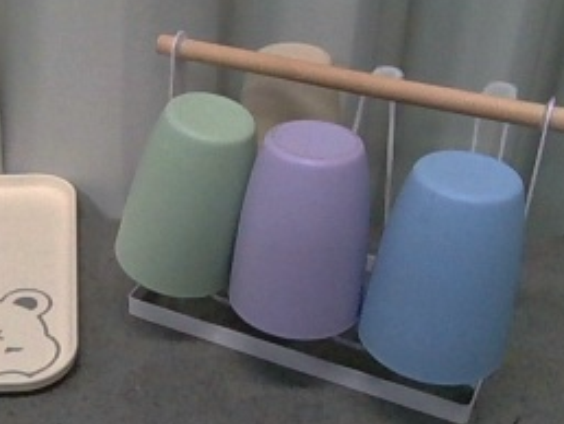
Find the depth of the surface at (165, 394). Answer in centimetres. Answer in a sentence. The distance between the lens and the surface at (165, 394) is 53.1 centimetres.
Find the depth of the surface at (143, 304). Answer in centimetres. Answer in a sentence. The distance between the lens and the surface at (143, 304) is 58.6 centimetres.
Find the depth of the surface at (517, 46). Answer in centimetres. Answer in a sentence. The distance between the lens and the surface at (517, 46) is 67.3 centimetres.
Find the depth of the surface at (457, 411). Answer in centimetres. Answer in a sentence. The distance between the lens and the surface at (457, 411) is 53.2 centimetres.
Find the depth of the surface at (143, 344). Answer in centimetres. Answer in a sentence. The distance between the lens and the surface at (143, 344) is 57.1 centimetres.
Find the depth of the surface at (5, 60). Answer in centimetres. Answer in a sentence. The distance between the lens and the surface at (5, 60) is 67.5 centimetres.
